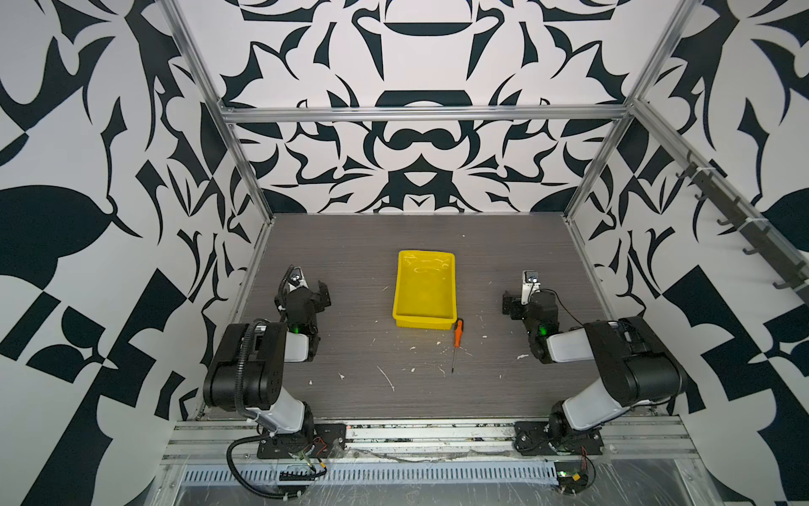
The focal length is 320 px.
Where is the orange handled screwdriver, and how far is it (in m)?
(459, 323), 0.927 m
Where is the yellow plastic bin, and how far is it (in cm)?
(424, 296), 101.8 cm
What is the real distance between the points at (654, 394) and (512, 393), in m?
0.410
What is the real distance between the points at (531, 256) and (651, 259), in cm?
34.6
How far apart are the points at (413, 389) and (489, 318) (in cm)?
30.8
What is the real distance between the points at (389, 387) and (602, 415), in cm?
48.2
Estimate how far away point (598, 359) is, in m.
0.515
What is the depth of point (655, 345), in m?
0.495
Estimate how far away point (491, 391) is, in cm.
83.4
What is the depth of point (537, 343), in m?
0.734
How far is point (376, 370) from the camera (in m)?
0.865
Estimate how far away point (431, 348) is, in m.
0.901
